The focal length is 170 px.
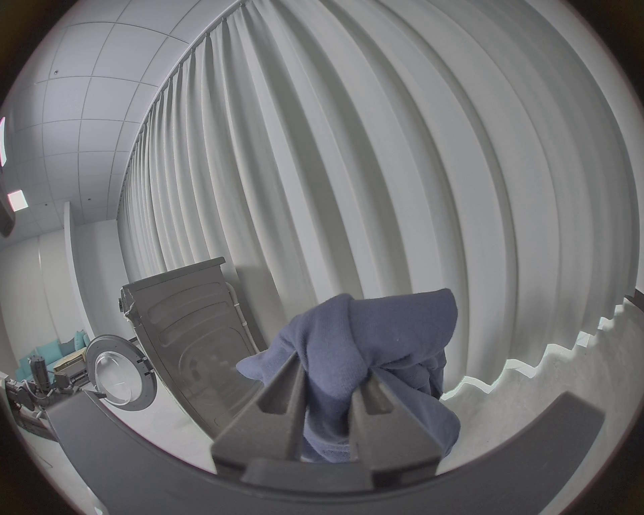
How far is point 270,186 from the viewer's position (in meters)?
0.700

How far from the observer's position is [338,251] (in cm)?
62.6

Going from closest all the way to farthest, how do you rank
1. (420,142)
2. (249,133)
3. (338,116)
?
1. (420,142)
2. (338,116)
3. (249,133)

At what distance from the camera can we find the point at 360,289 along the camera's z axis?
2.160ft

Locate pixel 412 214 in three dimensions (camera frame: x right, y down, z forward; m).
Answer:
(0.280, -0.135, 0.501)

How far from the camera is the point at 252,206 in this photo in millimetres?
687

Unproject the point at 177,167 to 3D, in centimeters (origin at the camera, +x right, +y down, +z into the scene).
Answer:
(-99.4, -61.3, 89.1)

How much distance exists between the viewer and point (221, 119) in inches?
28.31

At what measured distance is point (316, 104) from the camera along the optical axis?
0.495m

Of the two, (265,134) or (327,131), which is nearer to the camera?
(327,131)

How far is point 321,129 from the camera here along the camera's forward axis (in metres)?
0.533

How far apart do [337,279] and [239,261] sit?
487 millimetres

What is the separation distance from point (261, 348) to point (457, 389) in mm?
943

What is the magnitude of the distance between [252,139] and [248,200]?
0.288m

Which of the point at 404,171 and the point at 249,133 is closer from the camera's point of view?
the point at 404,171

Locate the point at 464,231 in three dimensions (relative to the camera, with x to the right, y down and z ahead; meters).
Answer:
(0.460, -0.082, 0.466)

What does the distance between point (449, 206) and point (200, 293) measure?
2.954ft

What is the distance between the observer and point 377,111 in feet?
1.479

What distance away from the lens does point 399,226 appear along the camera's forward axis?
55.6 centimetres

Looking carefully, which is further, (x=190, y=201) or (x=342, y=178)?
(x=190, y=201)

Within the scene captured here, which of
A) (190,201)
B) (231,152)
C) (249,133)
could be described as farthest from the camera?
(190,201)

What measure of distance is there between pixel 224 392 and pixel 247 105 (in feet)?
4.174

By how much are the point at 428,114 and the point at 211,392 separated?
121.9cm
